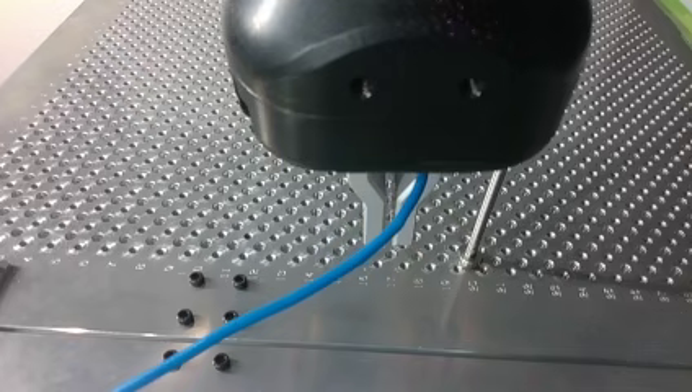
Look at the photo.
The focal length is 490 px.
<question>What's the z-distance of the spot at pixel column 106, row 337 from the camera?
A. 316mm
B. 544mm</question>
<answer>A. 316mm</answer>
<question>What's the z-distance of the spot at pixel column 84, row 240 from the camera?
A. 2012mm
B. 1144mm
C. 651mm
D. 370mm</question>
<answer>D. 370mm</answer>
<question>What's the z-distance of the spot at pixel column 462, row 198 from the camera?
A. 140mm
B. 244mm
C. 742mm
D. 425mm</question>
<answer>D. 425mm</answer>
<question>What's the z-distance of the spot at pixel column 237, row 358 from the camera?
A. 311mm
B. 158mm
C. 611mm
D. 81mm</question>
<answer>A. 311mm</answer>
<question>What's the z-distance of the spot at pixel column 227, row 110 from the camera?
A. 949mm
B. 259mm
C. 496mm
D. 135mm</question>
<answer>C. 496mm</answer>
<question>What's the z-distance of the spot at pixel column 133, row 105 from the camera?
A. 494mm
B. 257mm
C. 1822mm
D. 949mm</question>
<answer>A. 494mm</answer>
